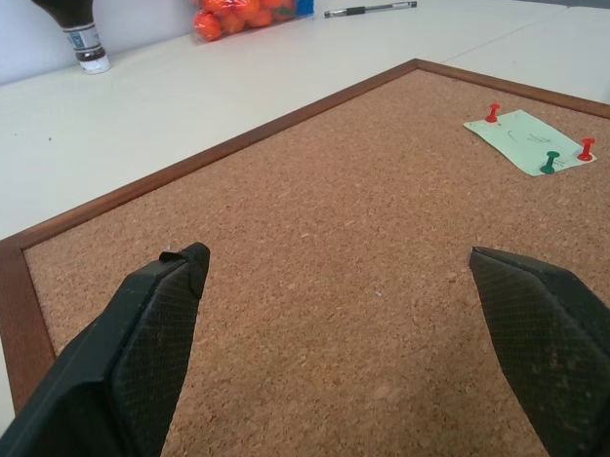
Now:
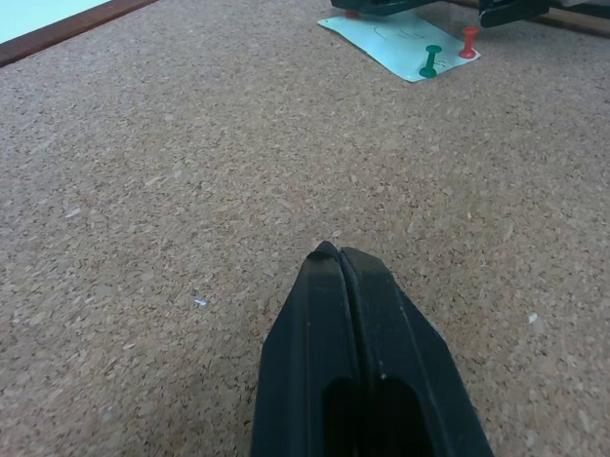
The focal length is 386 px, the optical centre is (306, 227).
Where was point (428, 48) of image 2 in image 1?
[549, 153]
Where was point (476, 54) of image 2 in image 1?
[593, 157]
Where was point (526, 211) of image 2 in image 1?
[607, 277]
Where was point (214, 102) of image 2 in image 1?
[387, 178]
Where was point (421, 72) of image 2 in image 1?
[541, 169]
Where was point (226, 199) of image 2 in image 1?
[394, 239]
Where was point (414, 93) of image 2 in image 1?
[533, 184]
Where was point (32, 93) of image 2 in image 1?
[275, 161]
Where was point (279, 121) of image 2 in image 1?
[430, 194]
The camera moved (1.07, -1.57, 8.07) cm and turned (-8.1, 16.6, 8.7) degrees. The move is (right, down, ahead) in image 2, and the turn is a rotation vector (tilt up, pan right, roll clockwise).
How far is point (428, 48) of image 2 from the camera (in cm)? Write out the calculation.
In image 1: (549, 153)
Lens distortion: small
With the camera's turn undone = (549, 153) rotated by (8.1, -16.6, -8.7) degrees = (404, 82)
Disparity in y = 82 - 48 = 34 px
Pixels from centre = 82 - 227 = -145 px
Depth = (focal length · move down - pixels from centre · move ahead) / disparity = (386 · (-1.57) - (-145) · 8.07) / 34 = (-606.02 - (-1170.15)) / 34 = 564.13 / 34 = 16.6 cm
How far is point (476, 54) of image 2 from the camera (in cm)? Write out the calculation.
In image 1: (593, 157)
Lens distortion: small
With the camera's turn undone = (593, 157) rotated by (8.1, -16.6, -8.7) degrees = (439, 83)
Disparity in x = 439 - 476 = -37 px
Pixels from centre = 439 - 306 = 133 px
Depth = (focal length · move right - pixels from centre · move ahead) / disparity = (386 · 1.07 - 133 · 8.07) / (-37) = (413.02 - 1073.31) / (-37) = -660.29 / (-37) = 17.8 cm
